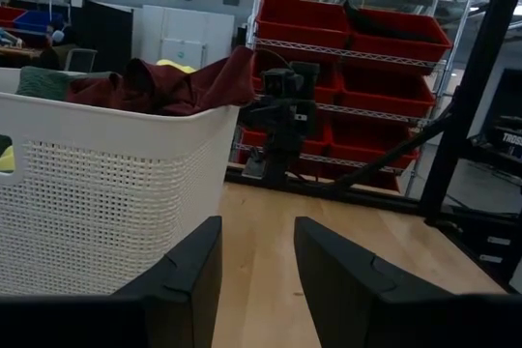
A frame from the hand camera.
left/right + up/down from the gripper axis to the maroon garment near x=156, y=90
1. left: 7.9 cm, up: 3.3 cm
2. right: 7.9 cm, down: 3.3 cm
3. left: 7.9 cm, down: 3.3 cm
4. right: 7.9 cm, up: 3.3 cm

1. left: 7.9 cm, up: 3.3 cm

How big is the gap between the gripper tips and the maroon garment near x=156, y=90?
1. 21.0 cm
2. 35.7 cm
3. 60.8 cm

1. 21.0 cm

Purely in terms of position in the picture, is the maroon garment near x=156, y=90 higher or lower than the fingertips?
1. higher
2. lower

1. higher

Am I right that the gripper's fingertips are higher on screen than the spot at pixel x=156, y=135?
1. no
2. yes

1. no

